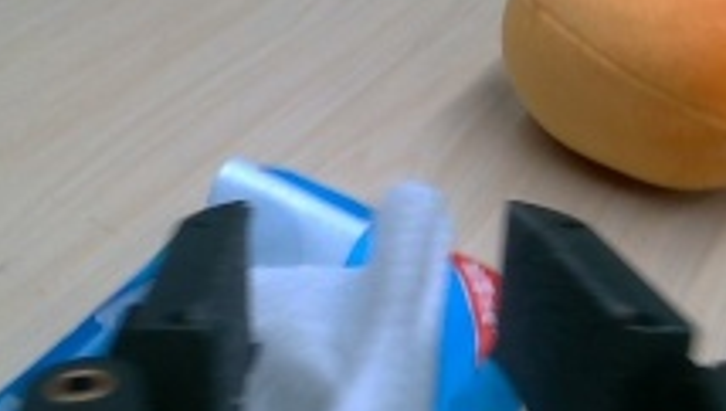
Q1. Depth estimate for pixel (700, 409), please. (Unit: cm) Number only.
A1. 6.8

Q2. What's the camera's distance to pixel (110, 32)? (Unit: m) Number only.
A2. 0.455

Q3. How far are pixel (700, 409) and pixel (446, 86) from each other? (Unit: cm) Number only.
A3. 34.2

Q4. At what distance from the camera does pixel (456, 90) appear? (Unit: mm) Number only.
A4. 397

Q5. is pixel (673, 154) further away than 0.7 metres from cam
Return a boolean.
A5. false

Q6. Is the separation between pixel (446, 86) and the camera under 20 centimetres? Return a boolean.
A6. false

